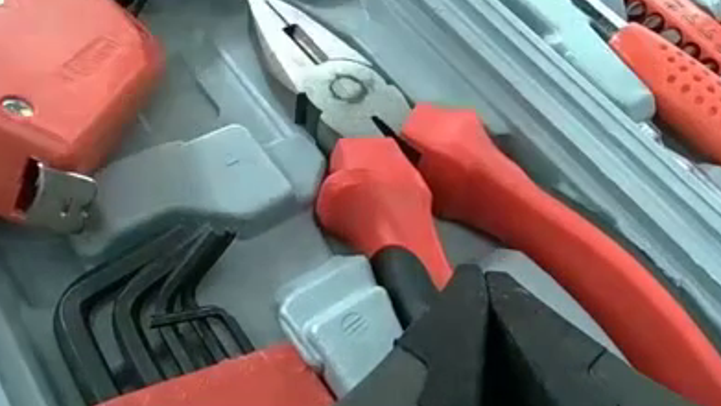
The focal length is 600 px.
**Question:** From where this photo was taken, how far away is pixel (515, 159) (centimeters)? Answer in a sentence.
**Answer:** Pixel (515, 159) has a depth from the camera of 15.2 cm.

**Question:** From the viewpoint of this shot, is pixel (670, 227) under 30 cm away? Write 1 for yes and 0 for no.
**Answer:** 1

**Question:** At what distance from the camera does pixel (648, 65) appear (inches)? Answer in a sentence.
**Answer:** Pixel (648, 65) appears at a camera distance of 6.2 in.

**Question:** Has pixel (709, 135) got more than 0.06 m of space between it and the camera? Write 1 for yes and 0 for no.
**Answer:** 1

